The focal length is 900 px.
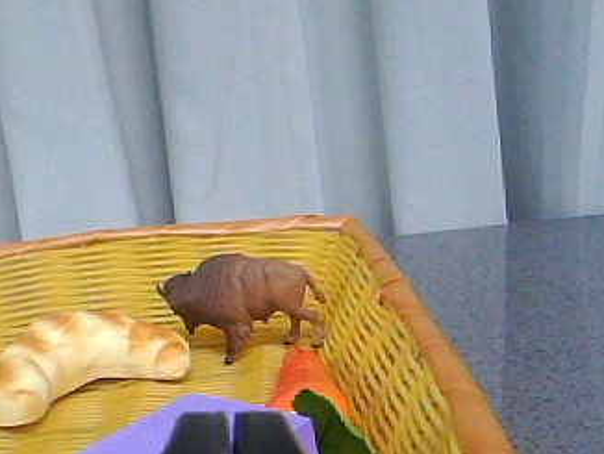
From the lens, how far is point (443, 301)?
58.0cm

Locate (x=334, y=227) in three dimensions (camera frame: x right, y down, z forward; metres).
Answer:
(0.017, 0.000, 0.476)

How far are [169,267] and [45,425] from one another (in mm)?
120

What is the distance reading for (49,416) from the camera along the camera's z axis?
16.22 inches

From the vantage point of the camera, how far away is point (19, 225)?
758 millimetres

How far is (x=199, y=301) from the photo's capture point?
0.44 m

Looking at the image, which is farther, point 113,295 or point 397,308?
point 113,295

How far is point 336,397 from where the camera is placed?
0.33 metres

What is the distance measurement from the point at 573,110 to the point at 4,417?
0.51m

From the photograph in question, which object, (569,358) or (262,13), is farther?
(262,13)

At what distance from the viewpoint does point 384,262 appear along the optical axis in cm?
40.6

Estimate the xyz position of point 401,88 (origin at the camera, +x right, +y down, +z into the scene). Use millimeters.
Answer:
(77, -108, 721)

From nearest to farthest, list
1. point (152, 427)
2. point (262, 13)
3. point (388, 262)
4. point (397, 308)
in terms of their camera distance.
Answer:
point (152, 427) < point (397, 308) < point (388, 262) < point (262, 13)

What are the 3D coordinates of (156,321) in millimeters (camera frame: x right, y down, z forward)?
(-79, 52, 489)

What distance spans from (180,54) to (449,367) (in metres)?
0.46

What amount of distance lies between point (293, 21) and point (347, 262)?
0.30 meters

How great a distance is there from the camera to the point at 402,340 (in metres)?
0.33

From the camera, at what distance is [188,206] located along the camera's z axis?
71.9 cm

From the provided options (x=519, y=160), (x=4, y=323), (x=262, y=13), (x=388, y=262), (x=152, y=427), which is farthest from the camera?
(x=519, y=160)

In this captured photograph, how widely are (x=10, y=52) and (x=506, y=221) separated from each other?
41.7 cm

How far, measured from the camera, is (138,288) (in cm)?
49.0

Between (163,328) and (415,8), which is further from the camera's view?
(415,8)

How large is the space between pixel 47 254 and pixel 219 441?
0.40 metres
